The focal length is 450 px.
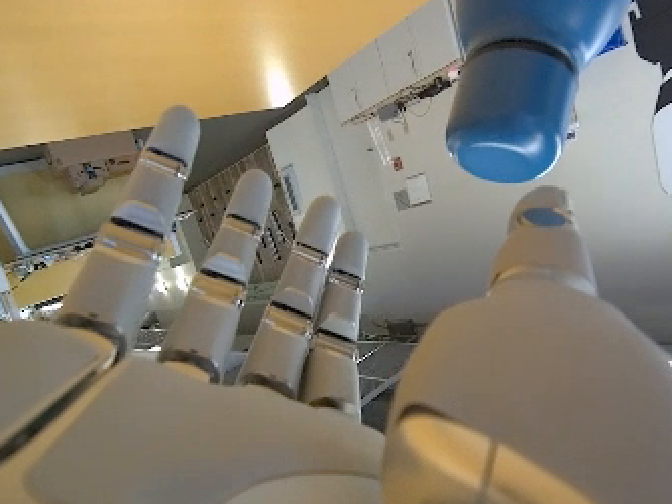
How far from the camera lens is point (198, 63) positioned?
116.5cm

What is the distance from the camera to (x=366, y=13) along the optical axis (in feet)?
3.88

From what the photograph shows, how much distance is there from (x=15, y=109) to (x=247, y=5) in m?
0.59

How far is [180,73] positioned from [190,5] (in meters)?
0.34

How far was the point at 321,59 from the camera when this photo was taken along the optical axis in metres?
1.45

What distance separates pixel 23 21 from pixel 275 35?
1.815 feet

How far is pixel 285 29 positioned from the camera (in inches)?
44.17

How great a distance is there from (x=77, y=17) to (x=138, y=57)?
234 millimetres

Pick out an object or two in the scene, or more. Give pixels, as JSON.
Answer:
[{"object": "cap", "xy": [511, 121]}]

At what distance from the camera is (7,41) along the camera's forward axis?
0.78 m

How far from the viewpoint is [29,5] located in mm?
711

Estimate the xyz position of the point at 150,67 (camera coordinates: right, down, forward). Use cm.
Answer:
(-43.9, -39.9, 108.8)

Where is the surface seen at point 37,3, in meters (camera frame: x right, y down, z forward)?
(-0.458, -0.350, 0.713)

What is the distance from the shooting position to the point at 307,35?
120.9 centimetres

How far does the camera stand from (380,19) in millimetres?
1252
